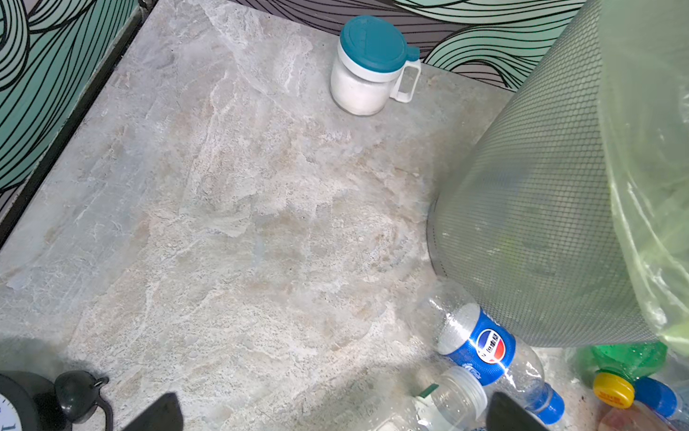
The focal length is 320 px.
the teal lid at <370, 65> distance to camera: 0.373 metres
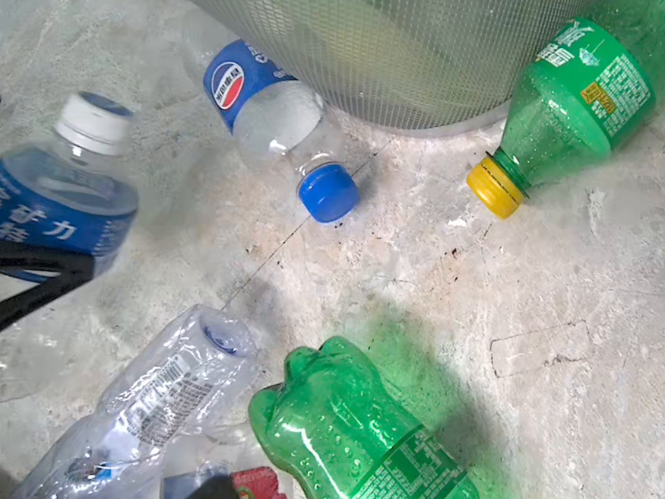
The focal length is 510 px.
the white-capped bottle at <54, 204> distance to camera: 0.308 metres
